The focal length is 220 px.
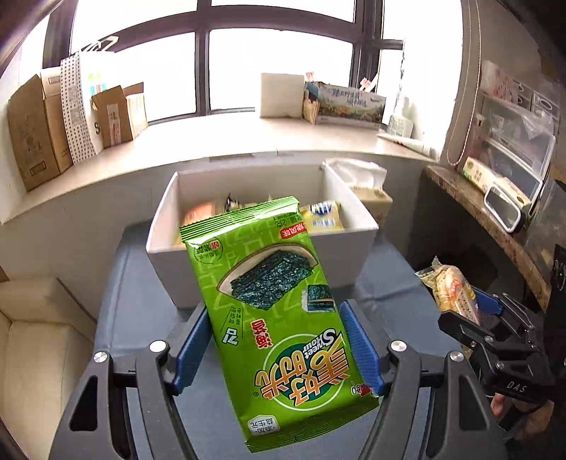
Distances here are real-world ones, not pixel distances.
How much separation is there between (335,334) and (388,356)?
1.46 inches

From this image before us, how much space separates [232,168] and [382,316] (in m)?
0.359

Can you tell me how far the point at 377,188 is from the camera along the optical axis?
42.0cm

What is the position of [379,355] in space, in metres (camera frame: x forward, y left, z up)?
(0.073, -0.040, -0.044)

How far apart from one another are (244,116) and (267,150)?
1.431 ft

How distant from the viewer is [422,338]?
0.266 m

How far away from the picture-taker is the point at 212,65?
2.098 ft

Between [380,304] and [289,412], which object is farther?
[380,304]

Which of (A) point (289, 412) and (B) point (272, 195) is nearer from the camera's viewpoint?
(A) point (289, 412)

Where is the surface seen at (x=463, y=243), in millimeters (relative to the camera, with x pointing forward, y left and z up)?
(938, -1089, 8)

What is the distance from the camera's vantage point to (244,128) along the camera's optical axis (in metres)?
0.563

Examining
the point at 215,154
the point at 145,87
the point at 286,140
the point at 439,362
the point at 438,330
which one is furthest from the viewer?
the point at 145,87

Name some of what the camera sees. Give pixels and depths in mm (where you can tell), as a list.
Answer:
- green seaweed snack packet (272, 311): 111 mm
- white box (354, 244): 273 mm
- stone counter (495, 219)
- windowsill (248, 131): 541 mm
- cream seat (39, 347)
- bread (451, 290): 135 mm

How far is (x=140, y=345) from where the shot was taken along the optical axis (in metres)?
0.241

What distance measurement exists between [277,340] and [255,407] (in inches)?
1.52

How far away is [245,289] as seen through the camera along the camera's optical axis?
11.5cm

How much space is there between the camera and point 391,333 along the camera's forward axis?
27.7 centimetres

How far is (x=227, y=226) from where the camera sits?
0.435ft
